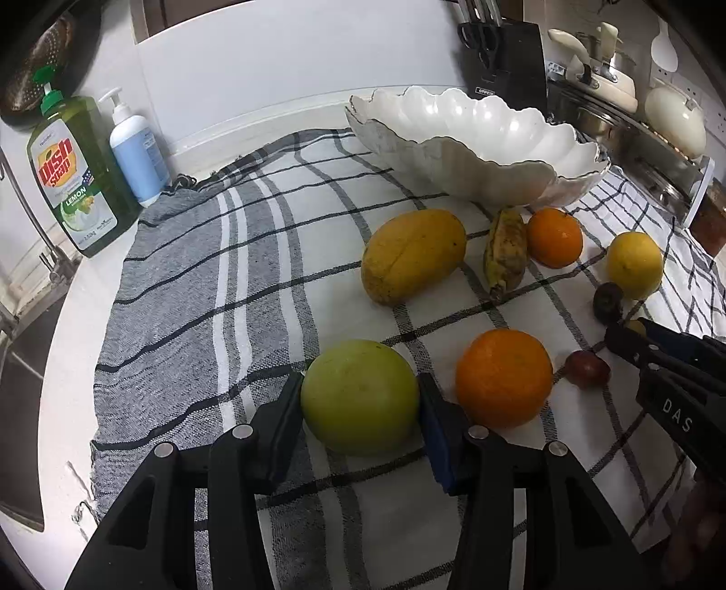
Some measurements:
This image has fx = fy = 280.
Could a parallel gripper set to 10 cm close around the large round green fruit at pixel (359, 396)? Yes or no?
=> yes
